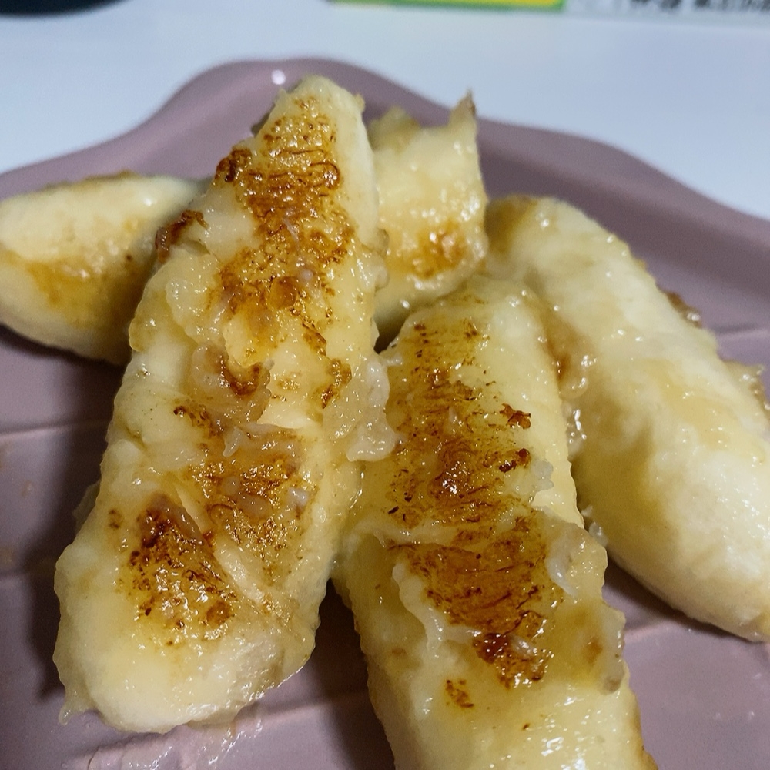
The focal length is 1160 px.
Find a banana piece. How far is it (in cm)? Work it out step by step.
Position in the image: (235, 433)
Edge pixels: (147, 729), (332, 87)
Size in pixels = √((332 - 147)² + (729 - 87)²) = 668 px
Actual size ≈ 9.0 cm
Distance = focal length × actual size / size in pixels = 1160 × 9.0 / 668 = 15.6 cm
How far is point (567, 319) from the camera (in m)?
0.183
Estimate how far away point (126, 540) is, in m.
0.146
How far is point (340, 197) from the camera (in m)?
0.171
